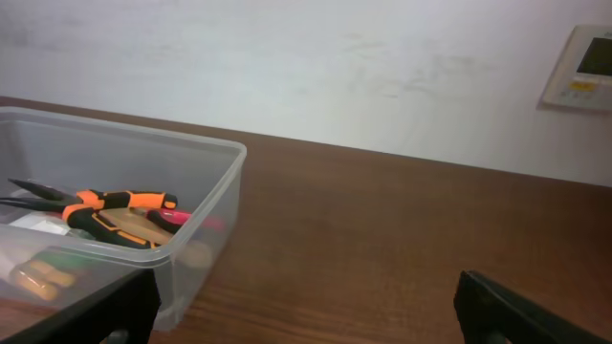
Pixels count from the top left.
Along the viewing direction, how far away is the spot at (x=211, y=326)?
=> Close to 0.262 m.
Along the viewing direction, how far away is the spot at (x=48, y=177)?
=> Close to 0.412 m.
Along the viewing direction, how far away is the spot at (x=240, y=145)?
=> Close to 0.346 m.
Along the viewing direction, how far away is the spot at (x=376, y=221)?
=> Close to 0.420 m.
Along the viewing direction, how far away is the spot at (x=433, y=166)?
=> Close to 0.595 m.
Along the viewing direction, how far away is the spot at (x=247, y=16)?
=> Close to 0.561 m.
